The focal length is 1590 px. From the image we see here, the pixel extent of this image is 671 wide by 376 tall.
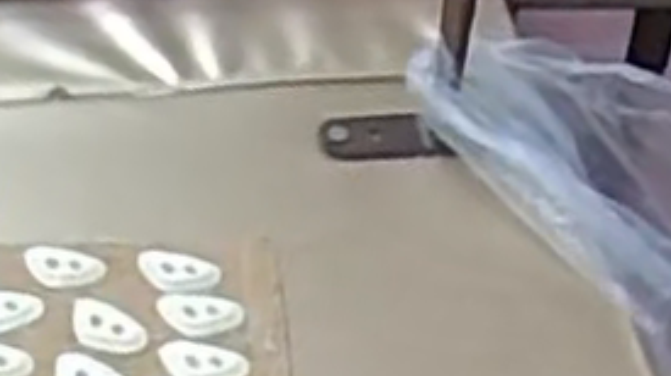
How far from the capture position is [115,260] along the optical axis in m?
0.50

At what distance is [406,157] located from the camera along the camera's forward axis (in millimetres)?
552

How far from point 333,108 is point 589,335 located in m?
0.12

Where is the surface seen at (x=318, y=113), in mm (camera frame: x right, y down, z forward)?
(-6, -26, 562)

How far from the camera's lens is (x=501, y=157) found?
526mm

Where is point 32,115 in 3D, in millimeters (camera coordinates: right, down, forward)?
(-106, -25, 552)

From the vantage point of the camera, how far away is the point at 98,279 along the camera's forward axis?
492 millimetres

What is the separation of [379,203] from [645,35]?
0.63 m

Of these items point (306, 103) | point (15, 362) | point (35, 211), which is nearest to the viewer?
point (15, 362)

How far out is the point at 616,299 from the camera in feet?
1.68

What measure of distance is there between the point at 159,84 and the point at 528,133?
13.1 centimetres

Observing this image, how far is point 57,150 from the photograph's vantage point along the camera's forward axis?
0.54 metres

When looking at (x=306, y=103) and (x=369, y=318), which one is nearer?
(x=369, y=318)

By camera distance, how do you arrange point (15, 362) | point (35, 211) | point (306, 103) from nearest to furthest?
point (15, 362) → point (35, 211) → point (306, 103)

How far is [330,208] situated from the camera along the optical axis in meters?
0.53

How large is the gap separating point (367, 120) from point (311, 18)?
0.193ft

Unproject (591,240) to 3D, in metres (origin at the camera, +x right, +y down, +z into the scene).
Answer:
(0.082, 0.017, 0.522)

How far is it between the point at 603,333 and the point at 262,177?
4.74 inches

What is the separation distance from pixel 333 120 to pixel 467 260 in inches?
2.93

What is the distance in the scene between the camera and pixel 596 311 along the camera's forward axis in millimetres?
510

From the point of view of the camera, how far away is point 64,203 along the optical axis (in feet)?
1.70

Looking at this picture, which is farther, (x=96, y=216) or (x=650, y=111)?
(x=650, y=111)
